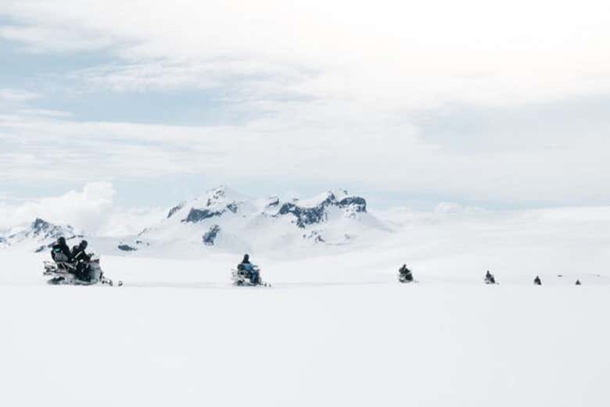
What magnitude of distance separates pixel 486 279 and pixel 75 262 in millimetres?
47777

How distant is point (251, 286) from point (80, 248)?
11.3 meters

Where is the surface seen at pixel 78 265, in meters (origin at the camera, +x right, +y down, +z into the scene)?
(-14.38, 3.92, 41.75)

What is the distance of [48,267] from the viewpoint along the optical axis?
4075 cm

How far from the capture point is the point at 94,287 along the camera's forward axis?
28781 millimetres

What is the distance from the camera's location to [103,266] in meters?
68.3

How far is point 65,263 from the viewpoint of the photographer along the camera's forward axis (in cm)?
4125

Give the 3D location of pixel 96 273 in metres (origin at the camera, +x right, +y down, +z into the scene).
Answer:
(-13.36, 4.51, 42.16)

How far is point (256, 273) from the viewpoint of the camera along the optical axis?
47.0 meters

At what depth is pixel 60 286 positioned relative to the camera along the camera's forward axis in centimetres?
3177

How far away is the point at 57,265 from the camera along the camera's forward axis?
41344 mm

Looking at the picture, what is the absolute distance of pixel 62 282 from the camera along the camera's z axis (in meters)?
40.7

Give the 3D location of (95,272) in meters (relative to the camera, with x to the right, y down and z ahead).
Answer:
(-13.43, 4.42, 42.22)

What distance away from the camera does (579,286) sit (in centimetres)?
3381
